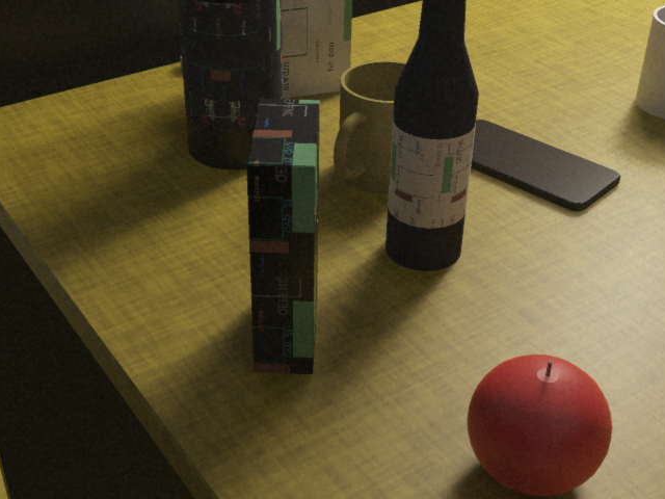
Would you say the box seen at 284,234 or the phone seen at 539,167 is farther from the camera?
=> phone
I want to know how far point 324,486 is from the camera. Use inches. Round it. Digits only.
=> 23
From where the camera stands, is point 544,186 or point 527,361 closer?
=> point 527,361
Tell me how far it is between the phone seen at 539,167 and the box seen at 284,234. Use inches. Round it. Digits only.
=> 14
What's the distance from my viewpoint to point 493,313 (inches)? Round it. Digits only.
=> 29
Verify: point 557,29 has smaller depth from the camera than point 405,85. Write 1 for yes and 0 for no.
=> 0
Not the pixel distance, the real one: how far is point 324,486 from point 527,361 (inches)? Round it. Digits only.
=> 6
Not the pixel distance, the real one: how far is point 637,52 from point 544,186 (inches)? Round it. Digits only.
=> 13
